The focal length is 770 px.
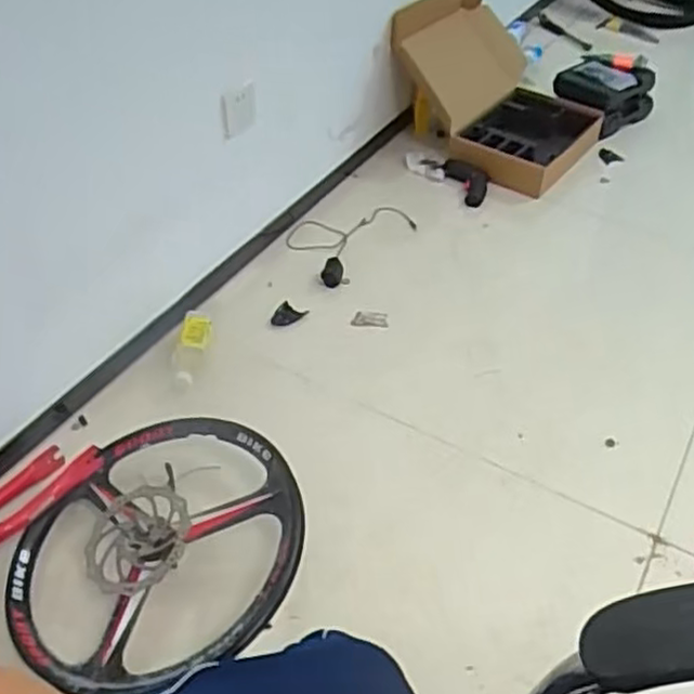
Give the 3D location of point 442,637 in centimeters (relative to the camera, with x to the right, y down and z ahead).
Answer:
(13.5, 41.0, 108.4)

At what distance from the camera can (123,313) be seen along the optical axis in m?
1.389

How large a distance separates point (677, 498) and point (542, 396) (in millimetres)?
274

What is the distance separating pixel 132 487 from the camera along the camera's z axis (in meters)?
1.152

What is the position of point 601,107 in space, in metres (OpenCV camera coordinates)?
(0.662, -0.622, 1.983)

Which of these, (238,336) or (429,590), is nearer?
(429,590)

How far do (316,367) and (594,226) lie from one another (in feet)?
2.657

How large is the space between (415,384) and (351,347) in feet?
0.512

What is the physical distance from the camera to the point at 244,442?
1149mm

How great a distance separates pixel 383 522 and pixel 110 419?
504mm

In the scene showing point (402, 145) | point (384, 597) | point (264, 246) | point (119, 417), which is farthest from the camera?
point (402, 145)

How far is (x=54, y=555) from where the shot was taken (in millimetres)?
1083

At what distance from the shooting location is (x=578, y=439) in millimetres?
1295

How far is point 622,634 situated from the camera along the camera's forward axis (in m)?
0.395

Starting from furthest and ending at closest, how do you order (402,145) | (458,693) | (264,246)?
(402,145), (264,246), (458,693)

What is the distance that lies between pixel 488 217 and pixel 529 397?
0.603 metres

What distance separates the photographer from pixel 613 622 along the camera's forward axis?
0.405 m

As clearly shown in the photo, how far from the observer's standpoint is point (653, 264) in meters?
1.633

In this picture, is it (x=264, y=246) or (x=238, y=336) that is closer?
(x=238, y=336)

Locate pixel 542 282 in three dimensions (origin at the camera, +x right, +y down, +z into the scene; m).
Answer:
(0.408, -0.135, 1.591)

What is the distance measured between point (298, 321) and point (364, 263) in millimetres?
245

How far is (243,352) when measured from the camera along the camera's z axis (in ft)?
4.668

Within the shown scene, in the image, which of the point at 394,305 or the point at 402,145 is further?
the point at 402,145
